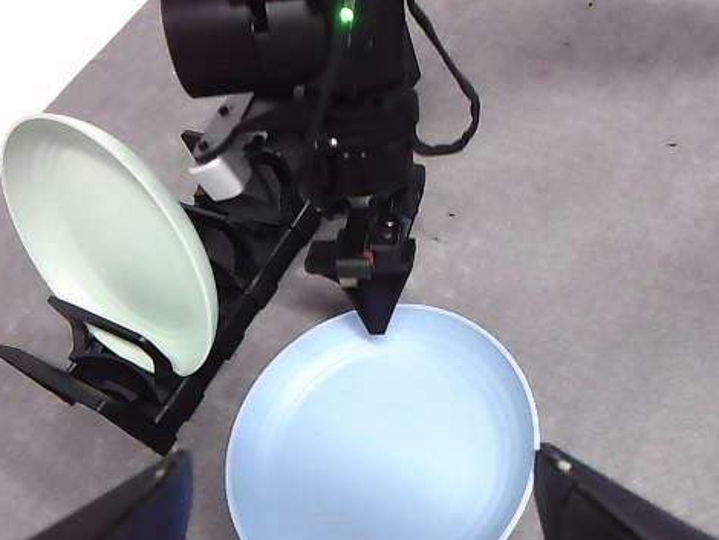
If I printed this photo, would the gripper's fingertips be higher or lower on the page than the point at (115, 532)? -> higher
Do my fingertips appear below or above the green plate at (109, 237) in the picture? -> below
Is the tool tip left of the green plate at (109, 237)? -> no
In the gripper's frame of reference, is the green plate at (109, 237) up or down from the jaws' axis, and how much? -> down by 0.040m
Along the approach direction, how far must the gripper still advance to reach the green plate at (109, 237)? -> 0.371m
